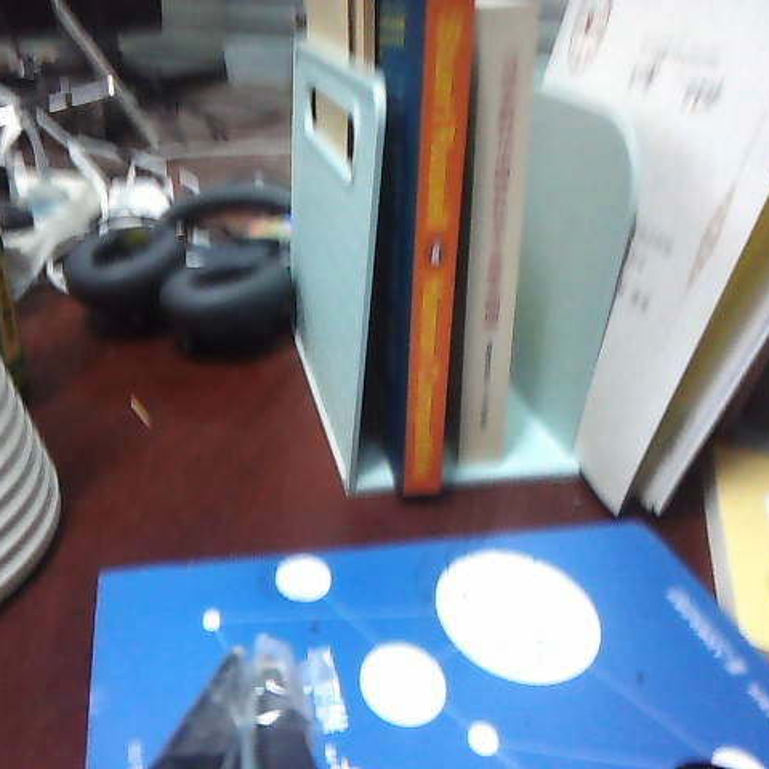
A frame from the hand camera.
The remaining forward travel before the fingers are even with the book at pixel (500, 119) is 0.230 m.
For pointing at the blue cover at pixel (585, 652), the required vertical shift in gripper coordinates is down.
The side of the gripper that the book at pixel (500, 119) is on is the right.
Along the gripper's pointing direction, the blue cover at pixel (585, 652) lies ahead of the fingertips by 0.109 m.
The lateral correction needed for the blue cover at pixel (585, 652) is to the right.
